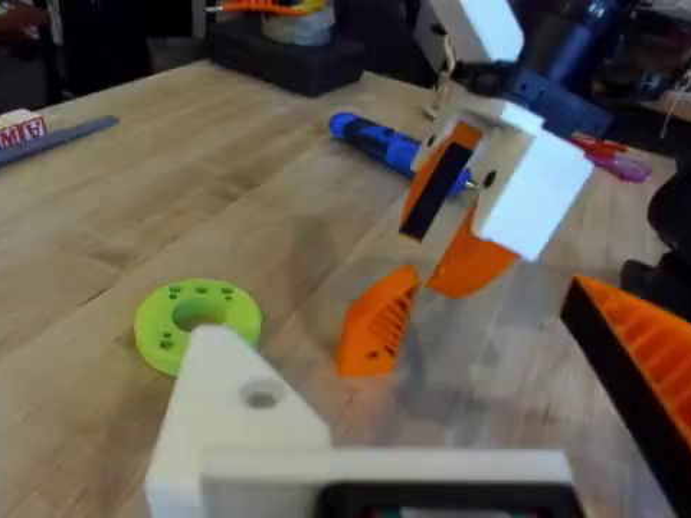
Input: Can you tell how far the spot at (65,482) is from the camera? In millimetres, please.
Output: ~278 mm
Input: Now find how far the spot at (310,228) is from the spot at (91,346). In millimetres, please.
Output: ~236 mm
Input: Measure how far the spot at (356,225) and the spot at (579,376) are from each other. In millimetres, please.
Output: ~247 mm
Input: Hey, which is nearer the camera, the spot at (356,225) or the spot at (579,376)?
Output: the spot at (579,376)
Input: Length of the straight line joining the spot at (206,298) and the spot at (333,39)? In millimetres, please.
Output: ~660 mm
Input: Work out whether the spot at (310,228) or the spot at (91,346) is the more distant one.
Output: the spot at (310,228)
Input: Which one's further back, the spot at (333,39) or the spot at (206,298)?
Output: the spot at (333,39)
